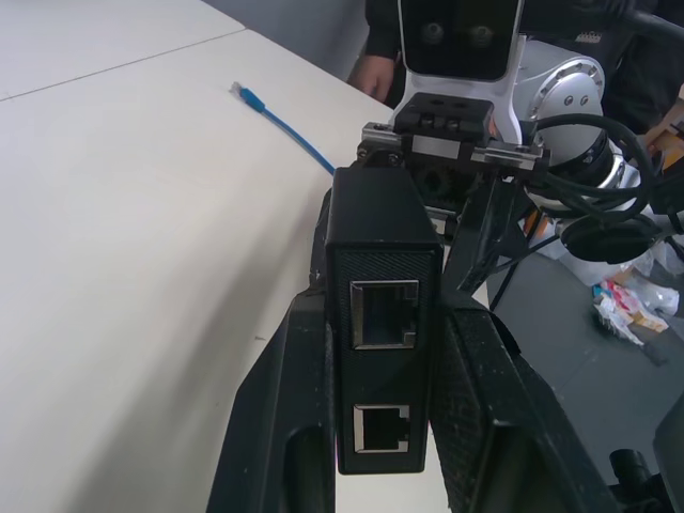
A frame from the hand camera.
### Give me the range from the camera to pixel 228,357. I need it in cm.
Depth: 21.9 centimetres.

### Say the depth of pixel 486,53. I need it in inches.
Depth: 5.9 inches.

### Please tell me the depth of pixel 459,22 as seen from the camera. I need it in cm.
Approximately 14.4 centimetres.

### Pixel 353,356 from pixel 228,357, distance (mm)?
roughly 155 millimetres

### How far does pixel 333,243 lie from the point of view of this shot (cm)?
About 7.7 centimetres.

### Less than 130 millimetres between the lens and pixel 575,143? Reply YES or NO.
NO

